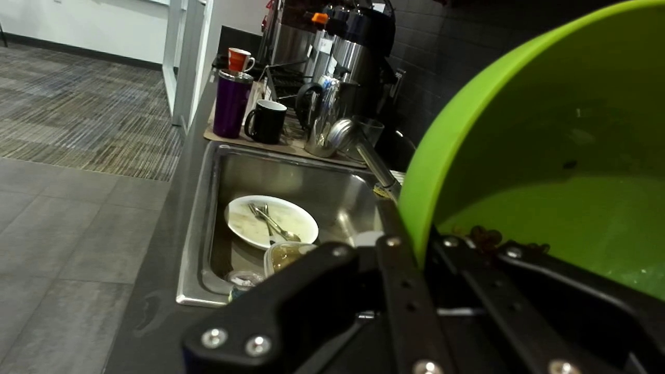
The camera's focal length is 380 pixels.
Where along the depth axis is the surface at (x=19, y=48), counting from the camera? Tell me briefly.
Estimated at 4319 millimetres.

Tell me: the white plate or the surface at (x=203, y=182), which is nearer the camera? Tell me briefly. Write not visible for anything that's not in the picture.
The nearer one is the surface at (x=203, y=182).

